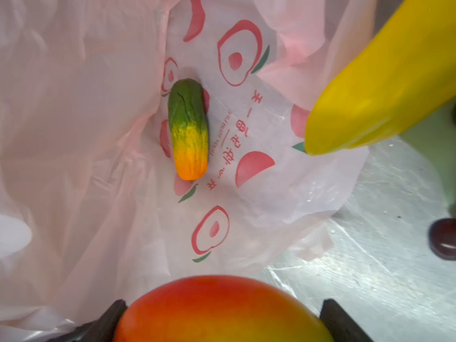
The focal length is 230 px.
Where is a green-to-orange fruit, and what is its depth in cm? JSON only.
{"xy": [212, 332], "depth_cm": 6.4}
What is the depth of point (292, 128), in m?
0.233
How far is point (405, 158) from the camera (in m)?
0.176
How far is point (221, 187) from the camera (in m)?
0.311
